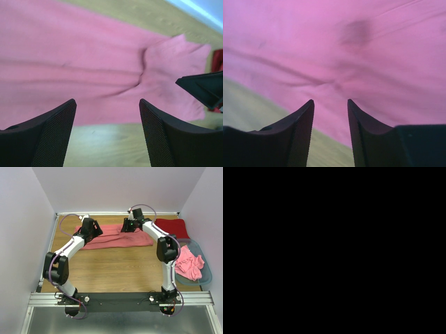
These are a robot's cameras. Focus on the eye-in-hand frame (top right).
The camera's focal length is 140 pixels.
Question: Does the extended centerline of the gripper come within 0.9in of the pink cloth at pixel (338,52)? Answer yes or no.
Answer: Yes

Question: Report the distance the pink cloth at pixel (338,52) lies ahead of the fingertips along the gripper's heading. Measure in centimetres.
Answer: 9.5cm

